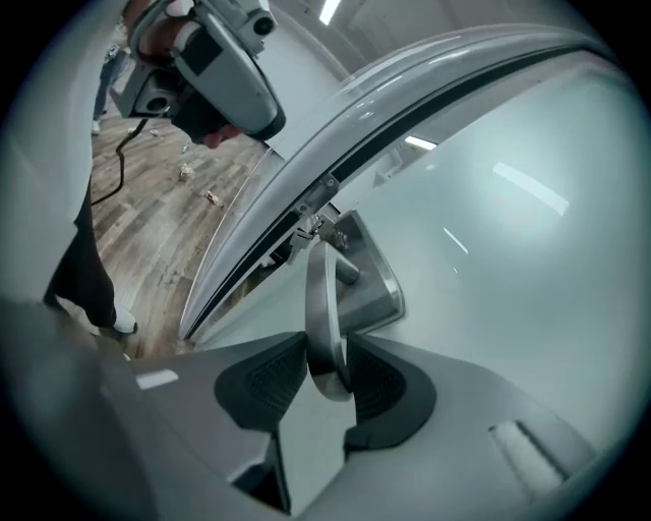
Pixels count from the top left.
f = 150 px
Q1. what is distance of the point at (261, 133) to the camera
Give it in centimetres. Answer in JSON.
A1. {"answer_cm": 7.7}

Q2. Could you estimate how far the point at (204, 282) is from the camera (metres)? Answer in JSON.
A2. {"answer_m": 0.334}

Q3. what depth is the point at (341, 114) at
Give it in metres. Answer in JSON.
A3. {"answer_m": 0.156}

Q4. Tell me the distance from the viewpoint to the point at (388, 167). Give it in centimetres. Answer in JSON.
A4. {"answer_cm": 388.7}

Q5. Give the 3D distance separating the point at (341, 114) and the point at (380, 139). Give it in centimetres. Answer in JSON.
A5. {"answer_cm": 6.4}

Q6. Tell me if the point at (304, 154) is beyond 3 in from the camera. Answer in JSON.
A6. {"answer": true}

